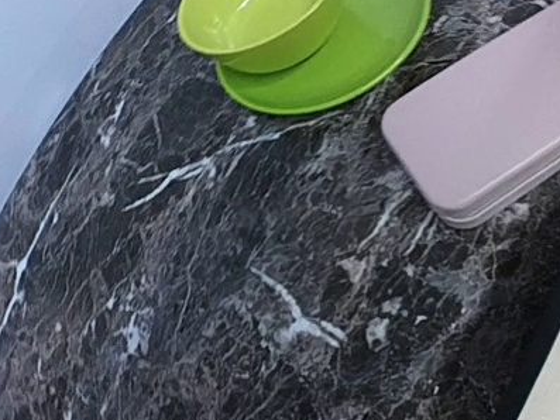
Give me the range from the camera to the spot at (65, 171). A rough figure will do.
That's 40 cm.
What distance is there between the spot at (518, 344) and the spot at (79, 344)? A rough figure will do.
Just about 29 cm.
Which is nearer in depth, the spot at (518, 344) or the spot at (79, 344)?
The spot at (518, 344) is in front.
Say which is nearer to the lens: the spot at (505, 20) or the spot at (428, 185).
the spot at (428, 185)
How far is the spot at (40, 2) from me, looking through this camera? A rough figure will do.
It's roughly 40 cm from the lens.
Are the camera and the spot at (74, 338) separated by more than 60 cm? (yes/no)
no
How far is the spot at (40, 2) to the spot at (65, 171)? A rough figure will do.
Straight line: 17 cm.
Estimate how far the spot at (74, 338) lies from the spot at (505, 20) in the physical scene. A rough figure will do.
Best guess: 36 cm.
